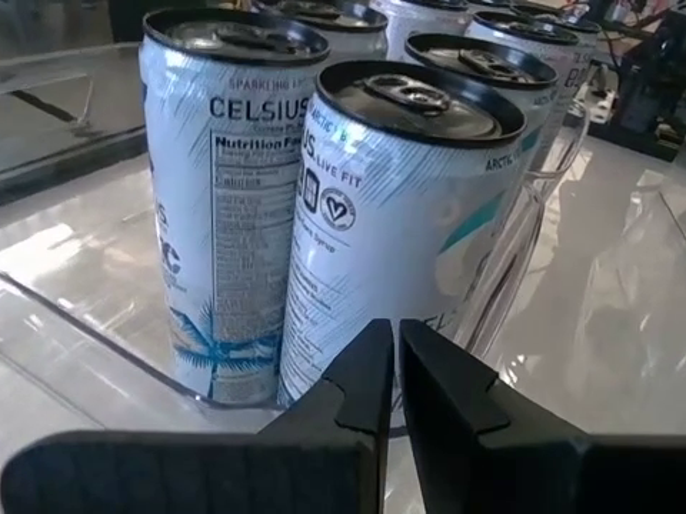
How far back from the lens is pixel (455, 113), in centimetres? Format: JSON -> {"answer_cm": 11.7}
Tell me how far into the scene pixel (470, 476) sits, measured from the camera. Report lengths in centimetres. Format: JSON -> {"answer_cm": 6.0}
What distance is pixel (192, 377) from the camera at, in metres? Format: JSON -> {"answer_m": 0.192}
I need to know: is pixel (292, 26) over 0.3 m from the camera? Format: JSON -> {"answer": false}
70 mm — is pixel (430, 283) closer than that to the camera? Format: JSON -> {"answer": false}
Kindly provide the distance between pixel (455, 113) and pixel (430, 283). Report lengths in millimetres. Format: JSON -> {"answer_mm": 44}
